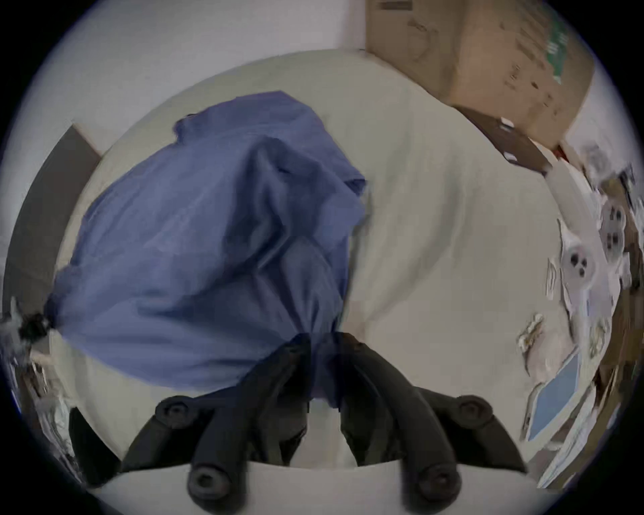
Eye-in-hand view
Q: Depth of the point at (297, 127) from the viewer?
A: 184 mm
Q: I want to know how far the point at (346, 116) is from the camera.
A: 196 mm
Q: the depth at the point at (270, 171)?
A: 162 mm
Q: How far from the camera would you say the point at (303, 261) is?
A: 135 mm
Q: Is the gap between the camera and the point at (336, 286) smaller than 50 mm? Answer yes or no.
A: no
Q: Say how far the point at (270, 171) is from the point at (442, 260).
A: 166 mm
